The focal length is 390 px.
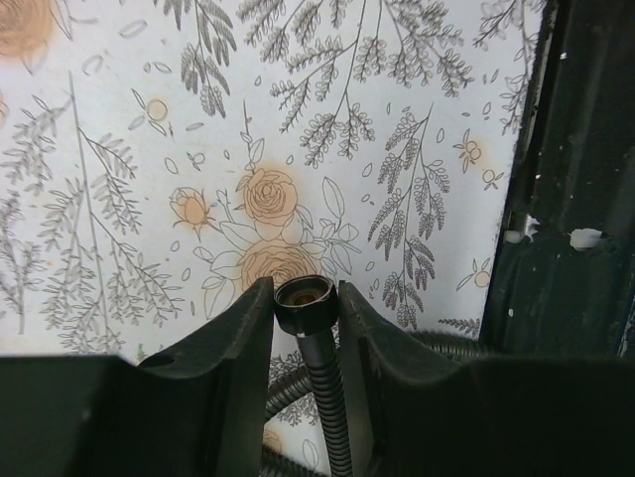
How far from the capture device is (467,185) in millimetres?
186

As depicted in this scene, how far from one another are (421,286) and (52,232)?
0.189 m

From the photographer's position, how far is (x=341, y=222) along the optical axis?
0.191m

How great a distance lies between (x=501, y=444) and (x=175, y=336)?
201 mm

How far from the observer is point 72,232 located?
0.194 meters

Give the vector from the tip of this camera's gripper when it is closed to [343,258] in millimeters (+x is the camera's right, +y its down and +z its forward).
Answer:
(18, -10, 47)

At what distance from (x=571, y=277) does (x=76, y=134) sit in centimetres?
25.6

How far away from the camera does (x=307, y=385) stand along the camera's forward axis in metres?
0.204

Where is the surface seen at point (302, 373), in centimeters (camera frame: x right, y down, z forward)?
(-0.4, 6.9, 20.6)

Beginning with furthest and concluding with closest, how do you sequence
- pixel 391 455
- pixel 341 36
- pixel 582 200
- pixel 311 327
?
pixel 582 200 > pixel 341 36 > pixel 311 327 > pixel 391 455

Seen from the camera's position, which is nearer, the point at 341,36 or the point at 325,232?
the point at 341,36

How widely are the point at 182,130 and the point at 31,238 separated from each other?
0.097 metres

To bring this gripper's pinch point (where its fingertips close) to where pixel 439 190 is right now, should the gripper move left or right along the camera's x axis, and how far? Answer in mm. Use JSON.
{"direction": "right", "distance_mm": 63}

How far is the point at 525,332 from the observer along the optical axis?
207mm

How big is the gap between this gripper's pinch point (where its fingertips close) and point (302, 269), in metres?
0.049

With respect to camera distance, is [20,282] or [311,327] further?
[20,282]

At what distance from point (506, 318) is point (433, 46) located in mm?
141

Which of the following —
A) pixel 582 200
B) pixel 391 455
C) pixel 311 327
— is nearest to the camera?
pixel 391 455

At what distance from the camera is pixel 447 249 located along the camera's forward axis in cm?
19.4

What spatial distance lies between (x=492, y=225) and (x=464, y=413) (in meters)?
0.174

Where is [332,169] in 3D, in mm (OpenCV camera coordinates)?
(11, -34, 184)

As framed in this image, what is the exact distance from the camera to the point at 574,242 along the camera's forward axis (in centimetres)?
19.5

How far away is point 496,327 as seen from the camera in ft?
0.679

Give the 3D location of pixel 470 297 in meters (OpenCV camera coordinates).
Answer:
(0.083, 0.029, 0.201)

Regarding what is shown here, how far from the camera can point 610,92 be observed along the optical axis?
0.579ft

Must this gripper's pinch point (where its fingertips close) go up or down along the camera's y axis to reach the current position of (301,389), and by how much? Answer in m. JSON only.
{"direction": "down", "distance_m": 0.060}

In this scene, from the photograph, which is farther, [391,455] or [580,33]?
[580,33]
